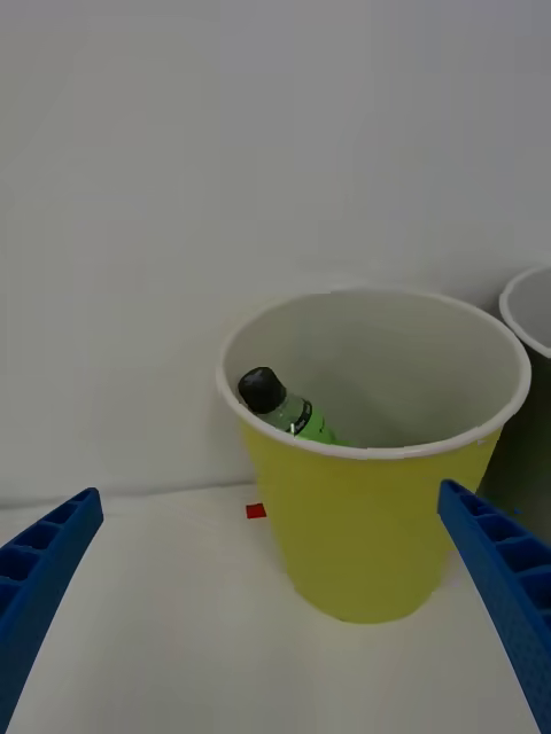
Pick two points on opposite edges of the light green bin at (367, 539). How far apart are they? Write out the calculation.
Physical size ≈ 25.7 cm
Opposite edges: (284, 563), (412, 293)
Size in pixels = √((412 − 284)² + (563 − 293)²) = 299 px
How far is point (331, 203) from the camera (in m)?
0.362
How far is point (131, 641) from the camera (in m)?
0.388
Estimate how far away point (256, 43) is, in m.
0.308
